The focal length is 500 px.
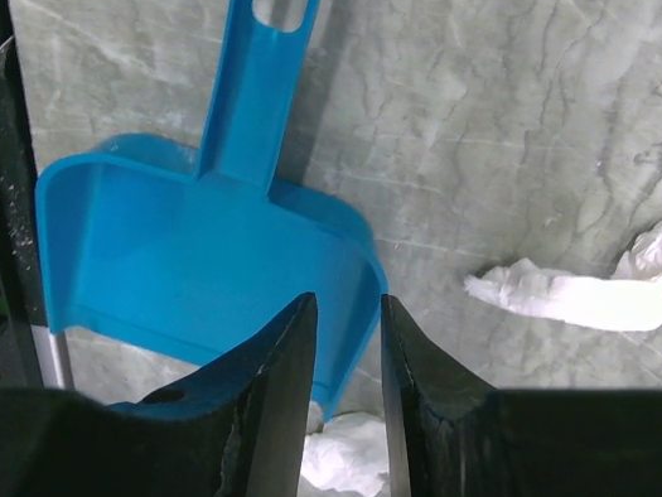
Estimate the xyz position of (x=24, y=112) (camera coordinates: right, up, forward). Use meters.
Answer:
(-0.101, 0.045, 0.168)

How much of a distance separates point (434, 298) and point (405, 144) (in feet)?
0.212

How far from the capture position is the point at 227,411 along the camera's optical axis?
6.6 centimetres

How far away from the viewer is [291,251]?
0.597 feet

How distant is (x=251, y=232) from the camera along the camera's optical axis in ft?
0.589

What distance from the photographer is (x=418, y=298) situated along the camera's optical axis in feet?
0.626

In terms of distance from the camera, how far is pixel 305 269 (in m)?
0.186

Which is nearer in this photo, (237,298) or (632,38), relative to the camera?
(632,38)

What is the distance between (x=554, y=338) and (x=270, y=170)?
0.132 m

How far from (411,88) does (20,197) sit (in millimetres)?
146

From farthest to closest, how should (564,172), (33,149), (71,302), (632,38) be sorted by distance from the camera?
(71,302), (33,149), (564,172), (632,38)

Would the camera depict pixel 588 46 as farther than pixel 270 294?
No

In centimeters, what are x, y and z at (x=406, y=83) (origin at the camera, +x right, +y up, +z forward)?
(2.2, 4.8, 14.4)

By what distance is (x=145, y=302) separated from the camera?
205 millimetres

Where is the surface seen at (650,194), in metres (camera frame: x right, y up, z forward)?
(0.103, 0.017, 0.153)

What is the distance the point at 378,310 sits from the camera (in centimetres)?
17.7

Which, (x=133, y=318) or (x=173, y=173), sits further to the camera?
(x=133, y=318)

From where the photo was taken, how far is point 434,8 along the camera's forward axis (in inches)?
5.18

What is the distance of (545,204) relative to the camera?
16.0 cm

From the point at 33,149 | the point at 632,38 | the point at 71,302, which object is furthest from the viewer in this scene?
the point at 71,302

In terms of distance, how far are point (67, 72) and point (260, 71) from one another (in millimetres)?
69

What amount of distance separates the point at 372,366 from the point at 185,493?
0.167 metres

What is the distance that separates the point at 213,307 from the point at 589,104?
6.05 inches
